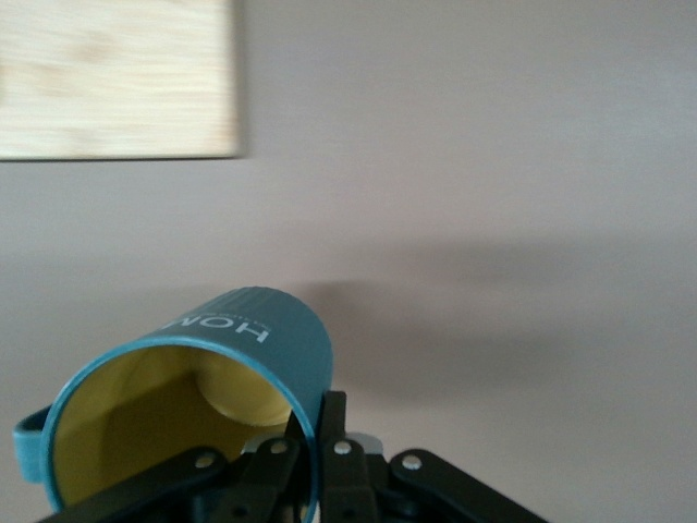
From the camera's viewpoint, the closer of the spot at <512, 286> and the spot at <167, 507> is the spot at <167, 507>.
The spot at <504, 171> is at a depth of 11.1 inches.
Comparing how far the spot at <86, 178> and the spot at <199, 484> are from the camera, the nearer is the spot at <199, 484>.
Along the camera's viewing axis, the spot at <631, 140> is 10.9 inches out.
